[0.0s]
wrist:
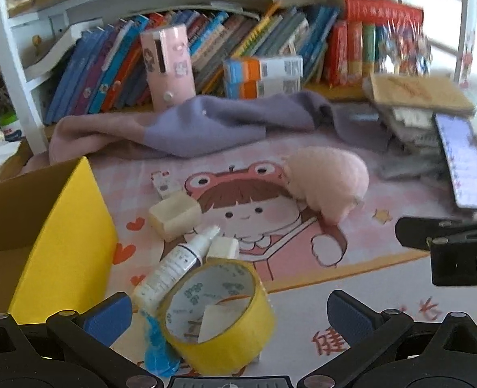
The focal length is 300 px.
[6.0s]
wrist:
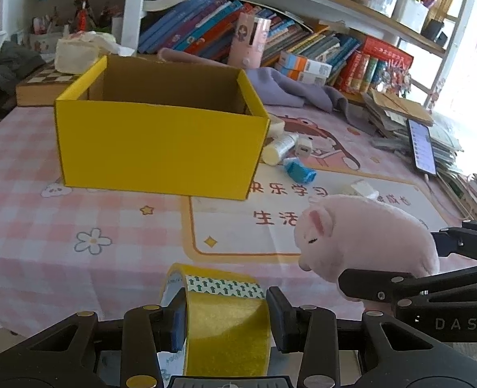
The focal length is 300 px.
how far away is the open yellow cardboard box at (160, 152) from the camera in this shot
32.6 cm.

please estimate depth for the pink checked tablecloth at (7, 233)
25.7 cm.

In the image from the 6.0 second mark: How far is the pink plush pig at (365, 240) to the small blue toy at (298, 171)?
28.2 cm.

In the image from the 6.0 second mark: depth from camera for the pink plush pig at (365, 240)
17.7 cm.

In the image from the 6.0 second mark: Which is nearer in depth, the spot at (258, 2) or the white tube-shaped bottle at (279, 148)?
The white tube-shaped bottle at (279, 148).

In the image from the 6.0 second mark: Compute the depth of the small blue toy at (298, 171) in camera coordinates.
45.1 cm.

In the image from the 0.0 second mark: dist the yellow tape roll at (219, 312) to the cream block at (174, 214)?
12.9 cm.

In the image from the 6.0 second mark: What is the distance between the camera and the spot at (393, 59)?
85.0 cm.

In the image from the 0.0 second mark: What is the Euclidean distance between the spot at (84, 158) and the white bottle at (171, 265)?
13.7 cm.

